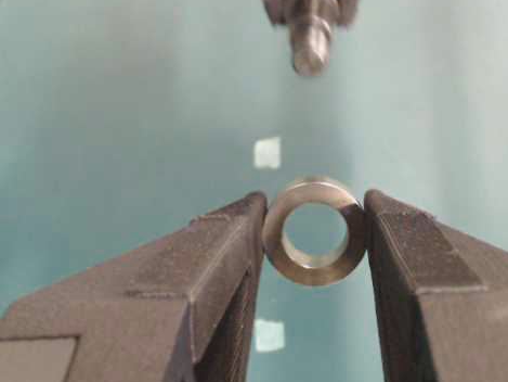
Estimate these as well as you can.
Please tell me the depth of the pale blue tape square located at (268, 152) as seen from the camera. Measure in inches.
~12.0 inches
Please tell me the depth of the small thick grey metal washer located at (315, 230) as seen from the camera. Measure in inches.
~11.4 inches
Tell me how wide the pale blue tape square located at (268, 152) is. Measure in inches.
~0.5 inches
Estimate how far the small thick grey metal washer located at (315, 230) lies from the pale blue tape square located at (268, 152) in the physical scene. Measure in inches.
~1.7 inches
